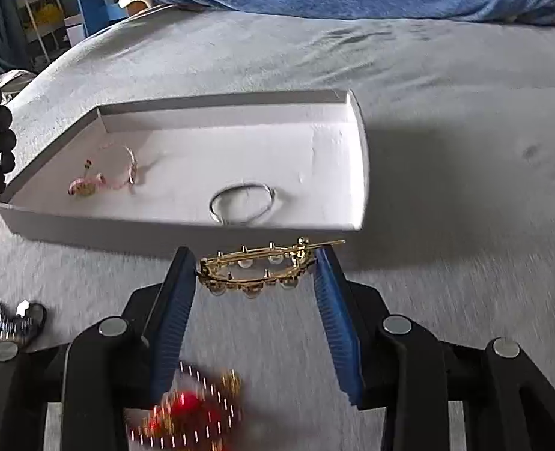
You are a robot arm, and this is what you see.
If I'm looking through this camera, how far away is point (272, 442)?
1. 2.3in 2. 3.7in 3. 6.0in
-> 3
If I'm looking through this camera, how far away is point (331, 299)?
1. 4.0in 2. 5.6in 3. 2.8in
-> 1
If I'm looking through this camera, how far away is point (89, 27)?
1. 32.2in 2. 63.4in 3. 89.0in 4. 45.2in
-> 2
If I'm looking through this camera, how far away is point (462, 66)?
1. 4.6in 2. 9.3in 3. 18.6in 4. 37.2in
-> 3
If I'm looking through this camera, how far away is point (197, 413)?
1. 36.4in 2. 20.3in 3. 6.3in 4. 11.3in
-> 3
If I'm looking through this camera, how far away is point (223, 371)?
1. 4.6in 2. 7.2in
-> 2
